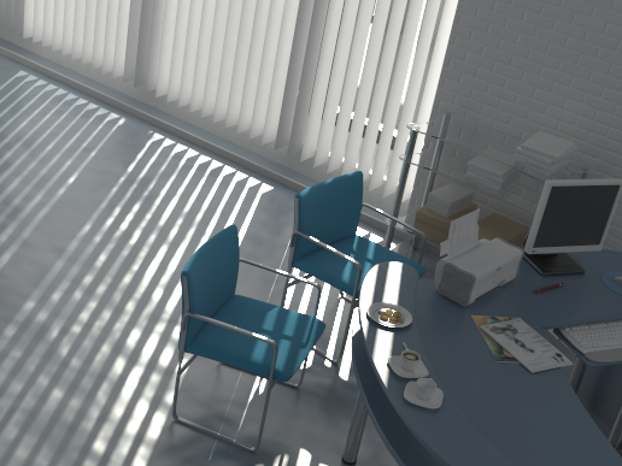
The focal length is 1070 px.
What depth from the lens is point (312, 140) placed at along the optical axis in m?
6.60

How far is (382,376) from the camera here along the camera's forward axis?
339 cm

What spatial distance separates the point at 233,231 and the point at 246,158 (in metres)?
2.43

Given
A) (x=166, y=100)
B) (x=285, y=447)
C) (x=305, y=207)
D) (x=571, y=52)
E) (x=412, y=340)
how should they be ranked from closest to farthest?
(x=412, y=340), (x=285, y=447), (x=305, y=207), (x=571, y=52), (x=166, y=100)

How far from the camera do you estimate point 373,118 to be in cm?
625

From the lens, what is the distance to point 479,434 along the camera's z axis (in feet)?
10.6

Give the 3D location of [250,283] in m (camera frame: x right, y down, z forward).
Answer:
(-0.32, 0.26, 5.52)

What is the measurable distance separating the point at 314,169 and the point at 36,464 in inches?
126

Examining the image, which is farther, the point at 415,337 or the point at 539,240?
the point at 539,240

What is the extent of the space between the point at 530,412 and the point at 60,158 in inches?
148

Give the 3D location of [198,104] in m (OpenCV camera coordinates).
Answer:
(-0.74, -0.85, 7.02)

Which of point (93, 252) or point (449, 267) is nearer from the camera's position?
point (449, 267)

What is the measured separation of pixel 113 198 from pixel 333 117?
1415 mm

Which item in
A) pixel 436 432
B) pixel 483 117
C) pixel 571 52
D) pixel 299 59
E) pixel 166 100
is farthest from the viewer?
pixel 166 100

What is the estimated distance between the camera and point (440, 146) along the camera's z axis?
5815 millimetres

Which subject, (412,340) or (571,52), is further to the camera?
(571,52)

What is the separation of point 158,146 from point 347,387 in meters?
2.60

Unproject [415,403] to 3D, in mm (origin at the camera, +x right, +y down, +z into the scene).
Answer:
(317, 522, 3273)

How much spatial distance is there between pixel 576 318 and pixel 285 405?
1296 millimetres

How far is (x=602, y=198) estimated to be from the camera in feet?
14.6

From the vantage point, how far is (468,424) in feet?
10.7

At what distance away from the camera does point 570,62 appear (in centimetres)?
540

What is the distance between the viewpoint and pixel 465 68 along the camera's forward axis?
5.73 m
